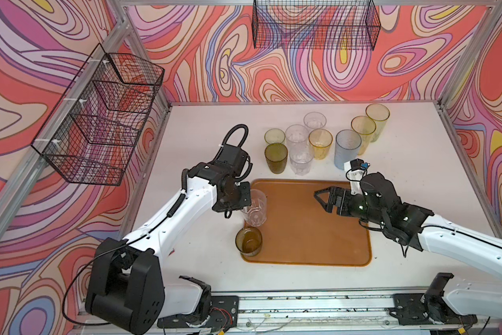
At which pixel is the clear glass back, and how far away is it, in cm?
(313, 120), 112.5 cm
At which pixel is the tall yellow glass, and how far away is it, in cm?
(365, 126), 104.3 cm
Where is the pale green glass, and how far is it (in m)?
(272, 136), 1.038 m
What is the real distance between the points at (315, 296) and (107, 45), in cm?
93.0
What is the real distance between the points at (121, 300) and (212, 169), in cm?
26.4
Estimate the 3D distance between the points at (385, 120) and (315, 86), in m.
0.348
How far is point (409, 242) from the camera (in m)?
0.596
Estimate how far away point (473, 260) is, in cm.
50.7
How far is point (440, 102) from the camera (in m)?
1.263
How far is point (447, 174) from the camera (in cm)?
102.0
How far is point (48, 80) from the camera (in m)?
0.670
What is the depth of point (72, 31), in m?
0.744
